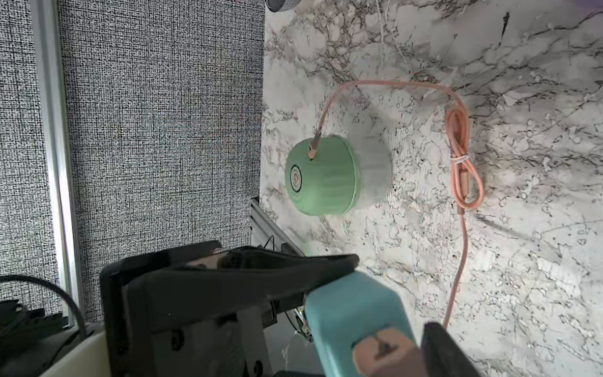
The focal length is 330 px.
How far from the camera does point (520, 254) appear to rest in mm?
268

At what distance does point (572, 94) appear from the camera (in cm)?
21.9

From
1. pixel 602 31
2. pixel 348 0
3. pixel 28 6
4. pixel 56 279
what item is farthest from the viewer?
pixel 56 279

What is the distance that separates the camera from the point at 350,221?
494 mm

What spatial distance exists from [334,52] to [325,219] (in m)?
0.253

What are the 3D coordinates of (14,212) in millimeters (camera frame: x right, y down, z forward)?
(-540, 38, 685)

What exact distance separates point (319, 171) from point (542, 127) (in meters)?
0.208

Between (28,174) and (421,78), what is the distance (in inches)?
28.75

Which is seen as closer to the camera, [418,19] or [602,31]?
[602,31]

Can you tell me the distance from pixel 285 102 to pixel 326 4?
21.0 centimetres

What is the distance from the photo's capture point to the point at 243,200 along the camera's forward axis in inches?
35.27

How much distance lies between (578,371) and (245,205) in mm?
757

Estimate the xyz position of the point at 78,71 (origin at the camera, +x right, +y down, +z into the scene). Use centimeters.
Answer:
(-42.6, -21.4, 66.3)

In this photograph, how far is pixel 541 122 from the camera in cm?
24.1

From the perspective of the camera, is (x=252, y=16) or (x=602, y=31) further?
(x=252, y=16)

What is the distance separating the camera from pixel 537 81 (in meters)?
0.239

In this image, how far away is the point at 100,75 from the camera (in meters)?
0.680

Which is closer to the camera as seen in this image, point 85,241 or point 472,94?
point 472,94

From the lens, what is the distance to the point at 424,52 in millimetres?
336

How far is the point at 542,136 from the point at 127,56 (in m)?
0.738

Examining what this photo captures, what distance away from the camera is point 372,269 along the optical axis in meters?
0.457

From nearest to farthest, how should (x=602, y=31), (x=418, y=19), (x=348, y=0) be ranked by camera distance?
(x=602, y=31), (x=418, y=19), (x=348, y=0)

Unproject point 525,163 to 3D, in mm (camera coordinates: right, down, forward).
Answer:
(186, -19, 255)
